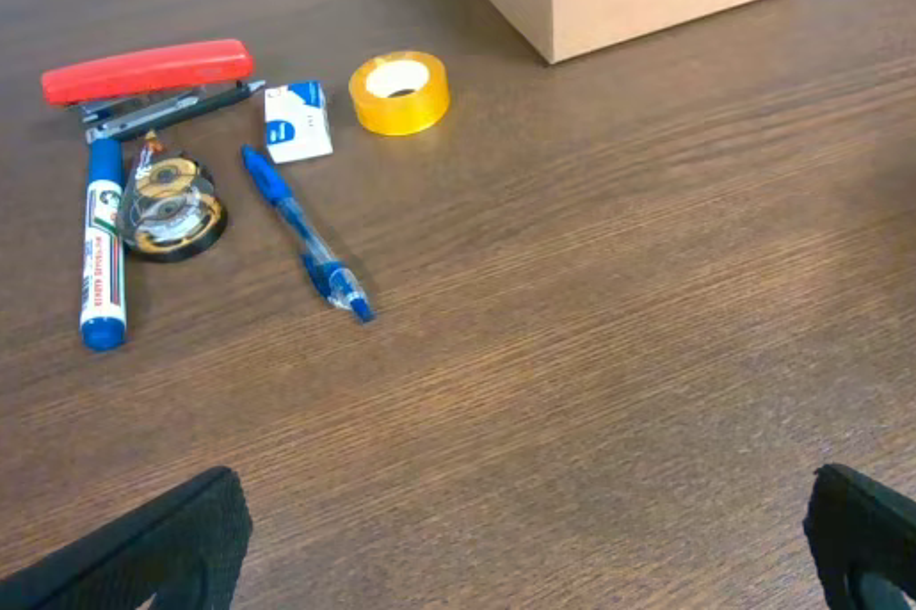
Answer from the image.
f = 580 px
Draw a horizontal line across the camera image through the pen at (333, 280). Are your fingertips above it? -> No.
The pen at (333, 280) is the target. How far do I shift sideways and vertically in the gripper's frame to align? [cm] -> 8.8 cm left; 3.5 cm down.
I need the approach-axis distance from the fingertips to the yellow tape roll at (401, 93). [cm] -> 26.4 cm.
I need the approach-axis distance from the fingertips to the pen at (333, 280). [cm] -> 15.9 cm.
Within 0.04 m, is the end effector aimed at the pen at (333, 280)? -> No.
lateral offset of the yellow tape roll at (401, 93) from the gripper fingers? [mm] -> 74 mm left.
